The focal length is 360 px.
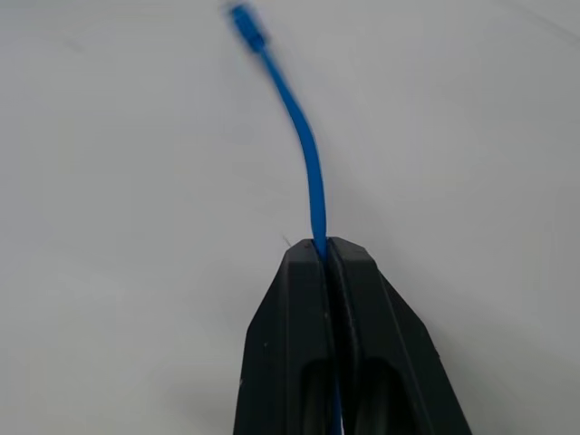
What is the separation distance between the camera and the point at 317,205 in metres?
0.100

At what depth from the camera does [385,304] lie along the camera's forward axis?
67mm

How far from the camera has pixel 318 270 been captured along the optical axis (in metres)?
0.075

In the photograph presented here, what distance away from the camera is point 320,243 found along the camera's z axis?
9.4 centimetres

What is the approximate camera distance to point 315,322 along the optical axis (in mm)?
63

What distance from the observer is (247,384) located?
0.058 metres

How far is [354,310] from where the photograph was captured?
6.5cm
